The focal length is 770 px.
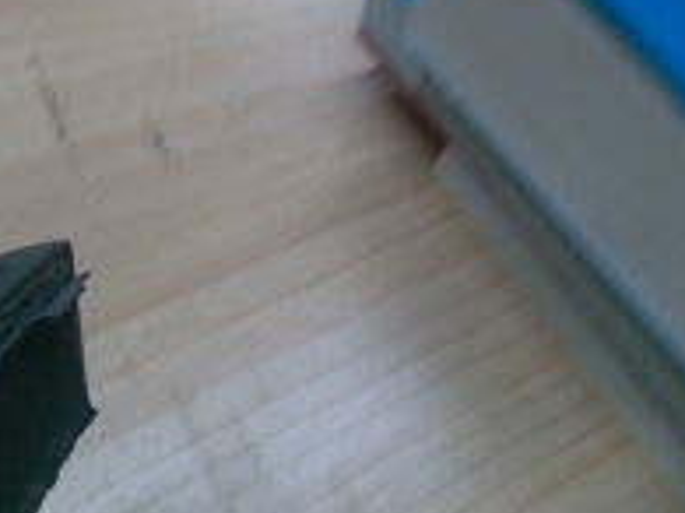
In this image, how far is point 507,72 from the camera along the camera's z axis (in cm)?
15.3

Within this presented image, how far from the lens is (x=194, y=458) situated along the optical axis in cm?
15.1

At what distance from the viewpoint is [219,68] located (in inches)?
8.01

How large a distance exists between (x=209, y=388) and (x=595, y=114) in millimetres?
93

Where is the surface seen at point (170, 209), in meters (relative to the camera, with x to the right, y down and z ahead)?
(-0.041, -0.011, 0.179)

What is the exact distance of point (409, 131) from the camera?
201 millimetres

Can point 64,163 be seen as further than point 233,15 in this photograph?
No

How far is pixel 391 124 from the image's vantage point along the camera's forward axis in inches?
7.95

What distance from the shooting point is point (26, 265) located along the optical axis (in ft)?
0.27

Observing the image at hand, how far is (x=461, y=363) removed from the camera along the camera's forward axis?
170mm

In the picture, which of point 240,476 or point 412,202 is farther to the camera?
point 412,202

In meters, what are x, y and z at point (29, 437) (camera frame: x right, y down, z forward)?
(-0.032, 0.019, 0.078)

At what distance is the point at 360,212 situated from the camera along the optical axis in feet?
0.61

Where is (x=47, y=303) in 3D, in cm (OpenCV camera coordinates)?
(-3.2, 0.5, 8.1)

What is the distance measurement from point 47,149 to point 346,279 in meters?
0.08

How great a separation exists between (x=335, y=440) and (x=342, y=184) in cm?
6.4

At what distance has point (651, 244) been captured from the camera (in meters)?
0.14

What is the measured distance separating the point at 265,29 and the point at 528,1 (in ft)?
0.30

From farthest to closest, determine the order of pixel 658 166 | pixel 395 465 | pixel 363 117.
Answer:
pixel 363 117 > pixel 395 465 > pixel 658 166

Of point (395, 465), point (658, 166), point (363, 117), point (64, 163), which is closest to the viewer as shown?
point (658, 166)

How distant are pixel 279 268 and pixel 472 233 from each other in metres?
0.05

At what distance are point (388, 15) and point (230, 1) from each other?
58mm

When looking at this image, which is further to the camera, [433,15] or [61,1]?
[61,1]
